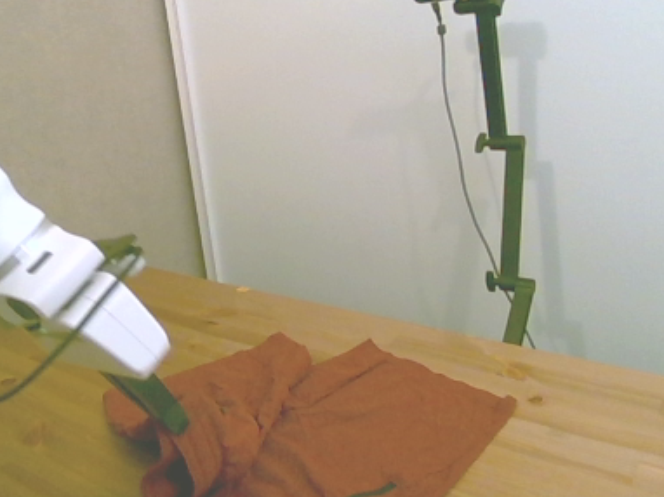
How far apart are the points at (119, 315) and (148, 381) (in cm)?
11.7
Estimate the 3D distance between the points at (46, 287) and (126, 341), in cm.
6.8
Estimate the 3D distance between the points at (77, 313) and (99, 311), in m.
0.016
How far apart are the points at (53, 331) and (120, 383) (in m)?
0.073
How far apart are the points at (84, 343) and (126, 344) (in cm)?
5.5
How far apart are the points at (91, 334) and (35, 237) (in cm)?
9.2
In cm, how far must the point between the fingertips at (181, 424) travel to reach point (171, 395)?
3.6
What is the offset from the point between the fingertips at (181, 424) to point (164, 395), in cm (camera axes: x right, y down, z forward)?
-1.3, -3.3, -2.0
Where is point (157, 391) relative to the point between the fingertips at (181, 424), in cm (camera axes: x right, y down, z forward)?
-1.9, -3.7, -2.5
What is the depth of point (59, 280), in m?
0.478
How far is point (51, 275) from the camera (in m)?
0.484
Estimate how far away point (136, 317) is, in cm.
49.2
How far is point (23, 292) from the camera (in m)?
0.484
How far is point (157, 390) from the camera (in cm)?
58.2
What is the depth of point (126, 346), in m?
0.484
